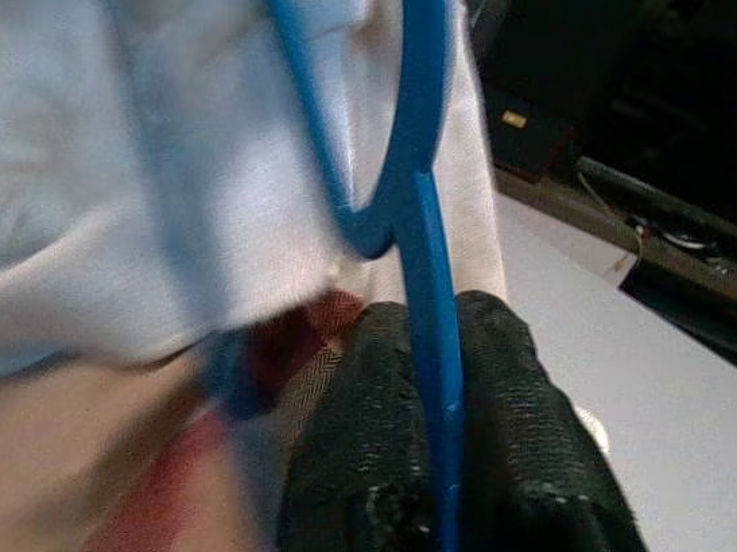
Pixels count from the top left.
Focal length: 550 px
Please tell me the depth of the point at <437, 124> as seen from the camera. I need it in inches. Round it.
3 inches.
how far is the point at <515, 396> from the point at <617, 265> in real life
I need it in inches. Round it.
54 inches.
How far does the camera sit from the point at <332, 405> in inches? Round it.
3 inches.
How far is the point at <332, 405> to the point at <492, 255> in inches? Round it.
3 inches.
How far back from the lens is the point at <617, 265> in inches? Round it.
51 inches.
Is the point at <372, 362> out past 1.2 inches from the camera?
Yes.
